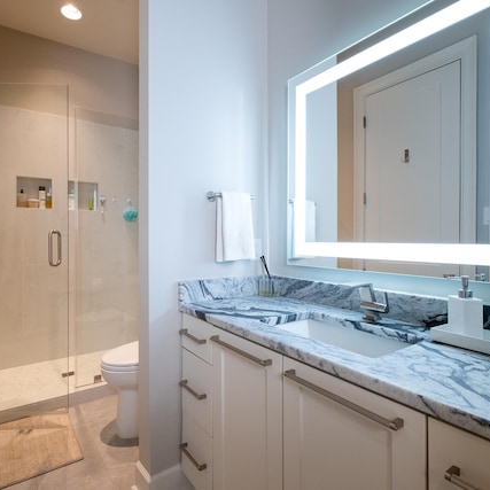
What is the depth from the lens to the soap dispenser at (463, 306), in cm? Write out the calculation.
Edges: (465, 275), (465, 334)
True span across the view ≈ 16.9 cm
Span in the image = 334 − 275 = 59 px
Focal length ≈ 310 px
Distance from the camera = focal length × true span / span in the image = 310 × 16.9 / 59 = 88.8 cm
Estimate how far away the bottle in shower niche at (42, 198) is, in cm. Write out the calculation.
Edges: (42, 185), (42, 208)
True span across the view ≈ 18.4 cm
Span in the image = 208 − 185 = 23 px
Distance from the camera = focal length × true span / span in the image = 310 × 18.4 / 23 = 248.0 cm
